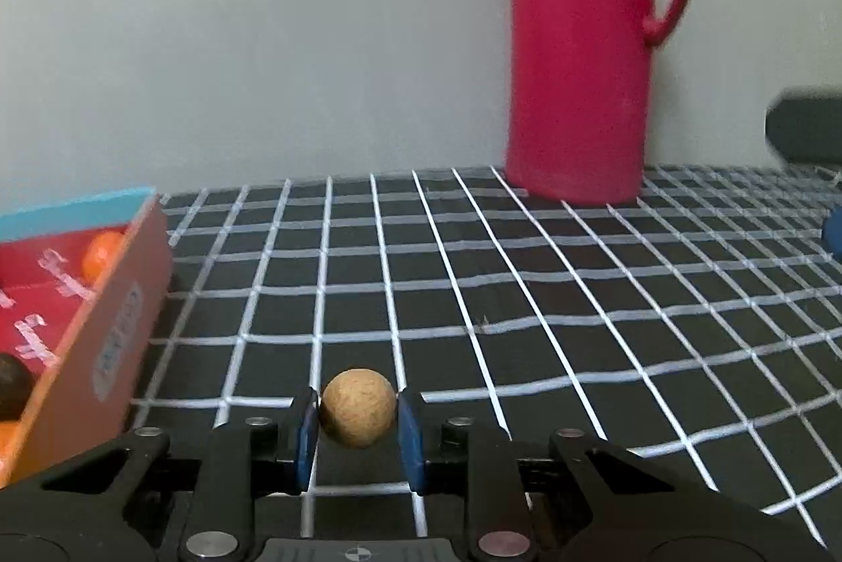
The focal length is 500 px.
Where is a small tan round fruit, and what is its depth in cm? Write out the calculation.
Position in the image: (357, 410)
Opposite edges: (331, 436), (384, 378)
Apparent span = sqrt((384 - 331)**2 + (436 - 378)**2) = 79 px
True span ~ 2.2 cm
Depth = focal length * true span / apparent span = 500 * 2.2 / 79 = 13.9 cm
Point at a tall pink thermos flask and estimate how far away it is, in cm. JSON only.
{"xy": [590, 31], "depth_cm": 31.4}
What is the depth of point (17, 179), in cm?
47.2
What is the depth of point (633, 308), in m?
0.251
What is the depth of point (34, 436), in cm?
11.9
